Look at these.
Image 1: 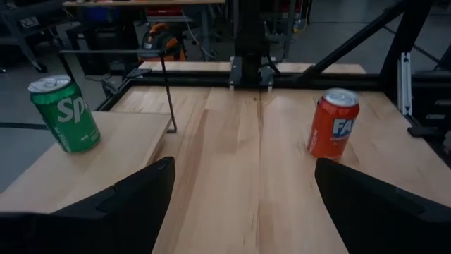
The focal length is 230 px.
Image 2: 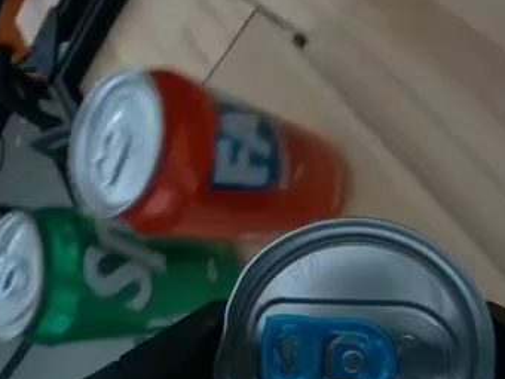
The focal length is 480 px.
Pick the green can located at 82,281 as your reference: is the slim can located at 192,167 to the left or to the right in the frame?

right

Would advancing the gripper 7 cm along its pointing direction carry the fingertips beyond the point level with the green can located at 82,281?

no

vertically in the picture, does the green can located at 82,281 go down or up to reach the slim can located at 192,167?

up

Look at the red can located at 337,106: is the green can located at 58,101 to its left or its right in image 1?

left

